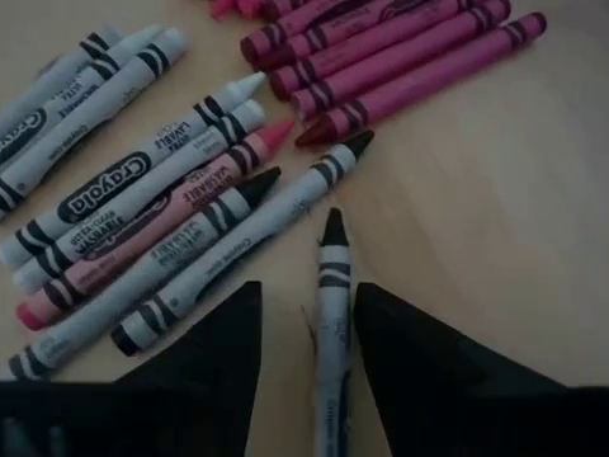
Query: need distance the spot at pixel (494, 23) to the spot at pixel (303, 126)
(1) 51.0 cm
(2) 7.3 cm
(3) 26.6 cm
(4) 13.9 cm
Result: (2) 7.3 cm
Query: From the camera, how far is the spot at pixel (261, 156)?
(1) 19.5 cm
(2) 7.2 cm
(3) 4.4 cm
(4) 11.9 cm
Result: (4) 11.9 cm
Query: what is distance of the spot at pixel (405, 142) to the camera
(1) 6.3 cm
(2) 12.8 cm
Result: (2) 12.8 cm
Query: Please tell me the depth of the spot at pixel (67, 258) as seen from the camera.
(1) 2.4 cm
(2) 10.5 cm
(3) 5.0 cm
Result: (2) 10.5 cm
